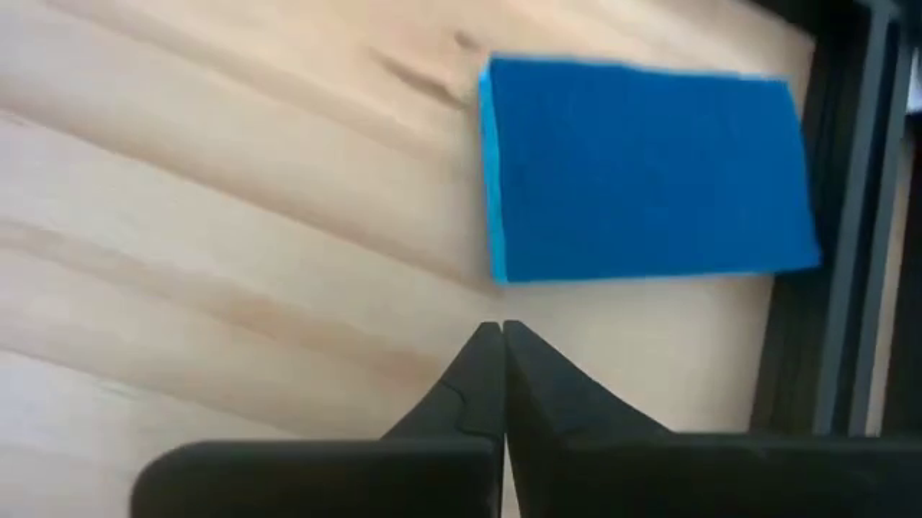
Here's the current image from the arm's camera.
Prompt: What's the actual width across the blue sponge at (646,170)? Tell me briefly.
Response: Approximately 64 mm.

